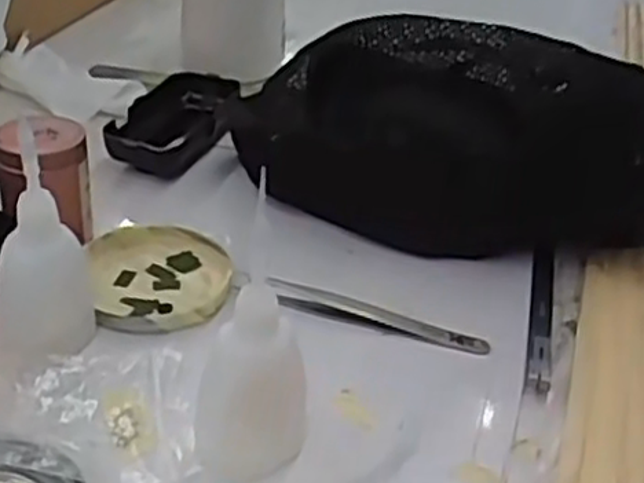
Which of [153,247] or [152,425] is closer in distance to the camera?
[152,425]

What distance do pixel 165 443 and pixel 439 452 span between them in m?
0.113

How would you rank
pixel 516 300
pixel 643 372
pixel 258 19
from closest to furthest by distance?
pixel 643 372 < pixel 516 300 < pixel 258 19

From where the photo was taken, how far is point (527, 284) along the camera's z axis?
478 mm

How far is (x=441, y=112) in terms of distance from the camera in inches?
18.91

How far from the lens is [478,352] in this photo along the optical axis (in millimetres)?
435

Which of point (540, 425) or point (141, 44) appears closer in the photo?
point (540, 425)

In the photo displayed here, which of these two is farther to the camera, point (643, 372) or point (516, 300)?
point (516, 300)

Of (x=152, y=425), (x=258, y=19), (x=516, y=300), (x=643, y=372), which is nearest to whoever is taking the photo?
(x=152, y=425)

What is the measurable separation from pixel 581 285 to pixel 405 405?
0.142 metres

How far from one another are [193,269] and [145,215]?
8.5cm

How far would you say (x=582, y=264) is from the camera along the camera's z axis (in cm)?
50.1

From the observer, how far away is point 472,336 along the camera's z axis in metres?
0.441

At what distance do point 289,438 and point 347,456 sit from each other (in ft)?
0.093

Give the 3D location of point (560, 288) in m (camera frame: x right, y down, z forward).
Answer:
(0.127, 0.025, 0.486)

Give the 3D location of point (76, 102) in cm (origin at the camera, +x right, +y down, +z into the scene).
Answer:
(-16.9, -9.6, 62.8)

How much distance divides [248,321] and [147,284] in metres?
0.147

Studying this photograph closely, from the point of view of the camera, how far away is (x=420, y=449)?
1.257ft

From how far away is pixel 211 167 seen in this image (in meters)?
0.588

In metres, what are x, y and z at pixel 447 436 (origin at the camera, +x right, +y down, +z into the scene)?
(0.054, 0.083, 0.389)

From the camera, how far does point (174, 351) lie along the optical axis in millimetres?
406

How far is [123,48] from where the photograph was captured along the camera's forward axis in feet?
2.317

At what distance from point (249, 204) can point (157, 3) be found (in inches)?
14.78
